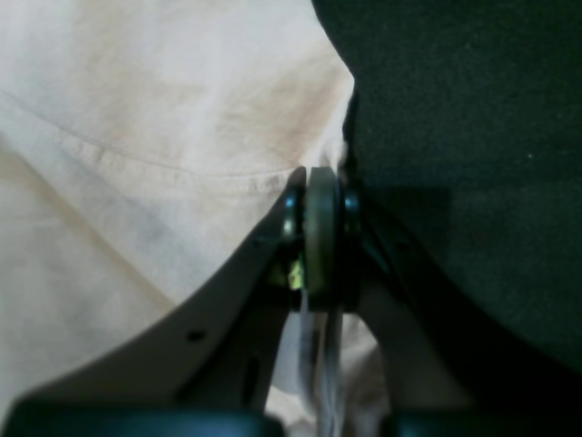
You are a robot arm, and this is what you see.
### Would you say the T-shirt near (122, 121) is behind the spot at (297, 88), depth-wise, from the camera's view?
yes

